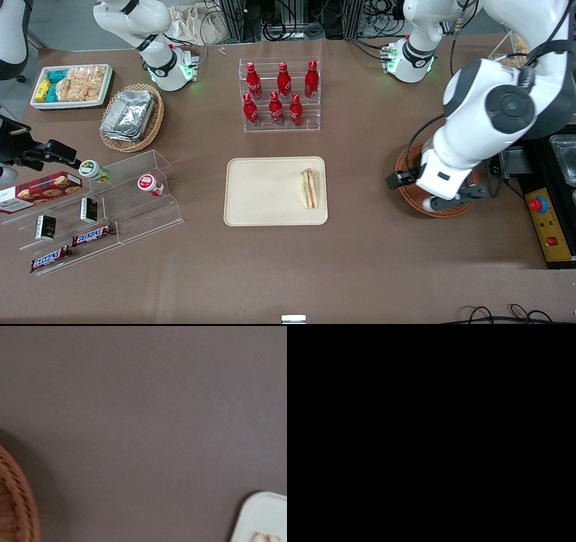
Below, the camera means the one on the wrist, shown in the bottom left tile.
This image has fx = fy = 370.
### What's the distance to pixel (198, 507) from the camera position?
50.3 cm

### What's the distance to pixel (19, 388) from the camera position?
48.1 cm

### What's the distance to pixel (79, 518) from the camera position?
49.3 cm

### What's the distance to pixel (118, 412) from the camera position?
49.1 cm

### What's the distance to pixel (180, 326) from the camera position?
49.2 cm

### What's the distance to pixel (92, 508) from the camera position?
49.3 cm

